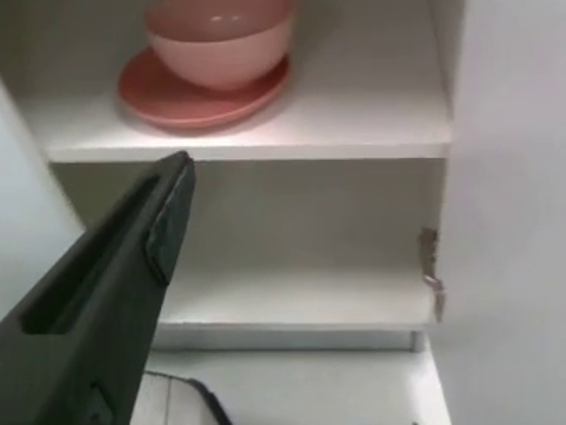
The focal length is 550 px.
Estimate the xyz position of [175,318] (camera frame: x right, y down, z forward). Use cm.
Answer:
(-13.1, 13.3, 72.8)

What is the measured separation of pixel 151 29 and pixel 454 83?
0.921ft

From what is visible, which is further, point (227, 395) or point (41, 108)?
point (227, 395)

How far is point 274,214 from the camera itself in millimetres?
792

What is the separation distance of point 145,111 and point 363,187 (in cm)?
36.7

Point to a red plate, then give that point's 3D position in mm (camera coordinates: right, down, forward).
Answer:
[170,99], at (-102, -105, 527)

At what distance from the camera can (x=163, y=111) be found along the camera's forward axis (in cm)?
51.8

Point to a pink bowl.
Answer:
(220,31)

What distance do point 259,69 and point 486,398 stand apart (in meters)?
0.352

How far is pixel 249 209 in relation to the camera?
80.5cm

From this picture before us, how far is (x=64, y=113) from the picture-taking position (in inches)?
21.96

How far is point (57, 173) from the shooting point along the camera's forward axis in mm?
652

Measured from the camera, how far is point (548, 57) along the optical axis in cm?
25.5

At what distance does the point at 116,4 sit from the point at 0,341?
26.89 inches

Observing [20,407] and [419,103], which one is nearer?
[20,407]

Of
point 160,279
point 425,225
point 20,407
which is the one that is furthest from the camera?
point 425,225

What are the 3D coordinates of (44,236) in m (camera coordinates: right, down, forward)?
(-0.234, 0.023, 0.591)

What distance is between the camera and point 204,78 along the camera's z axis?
50.5 centimetres

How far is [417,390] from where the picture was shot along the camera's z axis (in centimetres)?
73.1
